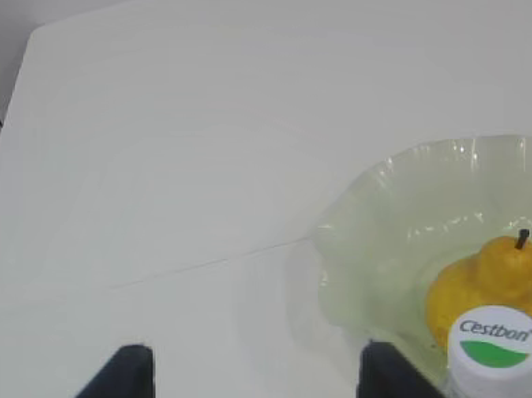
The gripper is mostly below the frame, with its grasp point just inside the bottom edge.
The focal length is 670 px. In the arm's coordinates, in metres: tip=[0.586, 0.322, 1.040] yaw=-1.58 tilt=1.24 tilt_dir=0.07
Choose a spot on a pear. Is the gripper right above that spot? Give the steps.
Pear: at (489, 286)
Spot straight below the gripper: below the image
Error right in the image ≈ 0.097 m
Error up in the image ≈ 0.194 m
Image right, in the arm's axes = (cos(yaw), sin(yaw)) = (cos(-1.58), sin(-1.58)) = (-0.009, -1.000)
Image up, in the arm's axes = (-sin(yaw), cos(yaw)) = (1.000, -0.009)
Move = error right × image right + error up × image up = 0.097 × (-0.009, -1.000) + 0.194 × (1.000, -0.009) = (0.193, -0.099) m
New position = tip + move = (0.586, 0.322) + (0.193, -0.099) = (0.779, 0.223) m
Length of the move = √(0.193² + (-0.099)²) = 0.217 m
Lined up (within 0.02 m)? 0.217 ≥ 0.02, so no
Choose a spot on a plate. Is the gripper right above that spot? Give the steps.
Plate: at (378, 237)
Spot straight below the gripper: below the image
Error right in the image ≈ 0.047 m
Error up in the image ≈ 0.291 m
Image right, in the arm's axes = (cos(yaw), sin(yaw)) = (cos(-1.58), sin(-1.58)) = (-0.009, -1.000)
Image up, in the arm's axes = (-sin(yaw), cos(yaw)) = (1.000, -0.009)
Move = error right × image right + error up × image up = 0.047 × (-0.009, -1.000) + 0.291 × (1.000, -0.009) = (0.291, -0.050) m
New position = tip + move = (0.586, 0.322) + (0.291, -0.050) = (0.877, 0.272) m
Length of the move = √(0.291² + (-0.050)²) = 0.295 m
Lined up (within 0.02 m)? 0.295 ≥ 0.02, so no
